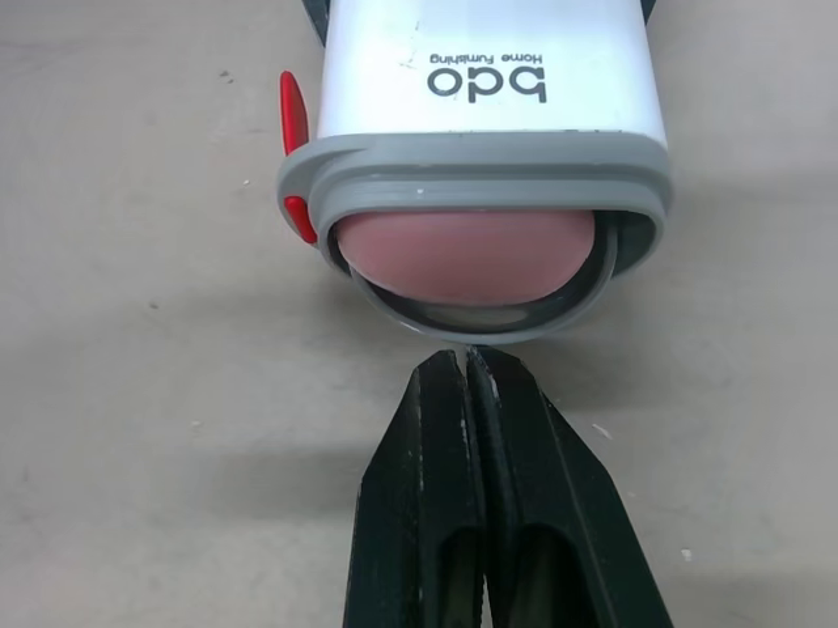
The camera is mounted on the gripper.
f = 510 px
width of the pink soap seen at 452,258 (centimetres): 1.5
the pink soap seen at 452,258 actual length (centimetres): 3.9
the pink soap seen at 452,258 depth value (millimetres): 82
